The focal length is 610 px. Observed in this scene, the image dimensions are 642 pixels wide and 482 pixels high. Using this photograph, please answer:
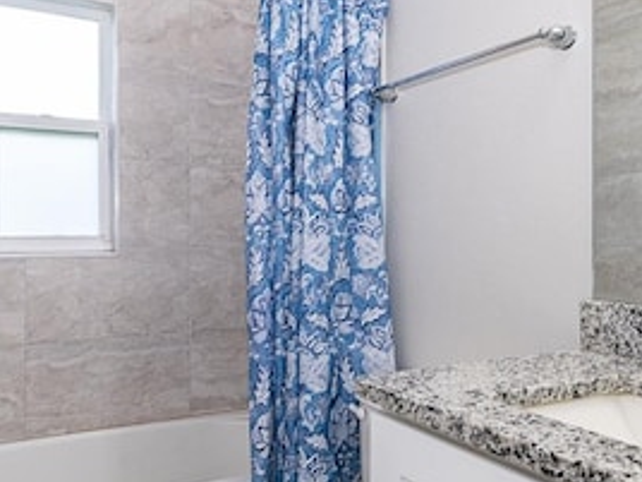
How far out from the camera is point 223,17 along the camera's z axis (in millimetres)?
2530

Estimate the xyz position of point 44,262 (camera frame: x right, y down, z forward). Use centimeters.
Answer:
(-100, 8, 218)

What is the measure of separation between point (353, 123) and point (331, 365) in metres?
0.69

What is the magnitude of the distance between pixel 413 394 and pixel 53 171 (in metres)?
1.89

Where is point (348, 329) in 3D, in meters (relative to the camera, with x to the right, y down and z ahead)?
(0.07, 0.25, 1.71)

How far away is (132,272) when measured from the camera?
2337 mm

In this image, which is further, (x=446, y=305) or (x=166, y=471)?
(x=166, y=471)

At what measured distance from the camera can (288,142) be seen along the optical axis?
5.81ft

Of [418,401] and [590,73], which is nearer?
[418,401]

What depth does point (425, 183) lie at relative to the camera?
1.67 meters

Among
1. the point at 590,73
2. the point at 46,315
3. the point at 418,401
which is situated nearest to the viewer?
the point at 418,401

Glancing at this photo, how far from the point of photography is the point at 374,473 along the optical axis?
98 centimetres

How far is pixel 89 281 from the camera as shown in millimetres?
2260

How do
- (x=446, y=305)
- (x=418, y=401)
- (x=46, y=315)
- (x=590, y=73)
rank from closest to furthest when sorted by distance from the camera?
(x=418, y=401), (x=590, y=73), (x=446, y=305), (x=46, y=315)

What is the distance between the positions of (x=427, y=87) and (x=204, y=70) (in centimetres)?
115

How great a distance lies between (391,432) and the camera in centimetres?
95

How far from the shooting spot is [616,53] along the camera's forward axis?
3.93ft

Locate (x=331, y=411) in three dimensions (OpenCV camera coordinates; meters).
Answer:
(0.03, 0.48, 1.72)

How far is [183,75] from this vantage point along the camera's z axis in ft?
8.01

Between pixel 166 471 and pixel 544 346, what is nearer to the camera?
pixel 544 346

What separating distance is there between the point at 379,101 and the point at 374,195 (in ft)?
1.00

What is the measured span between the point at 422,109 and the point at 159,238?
1.21 metres

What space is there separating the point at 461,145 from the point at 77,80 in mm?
1557
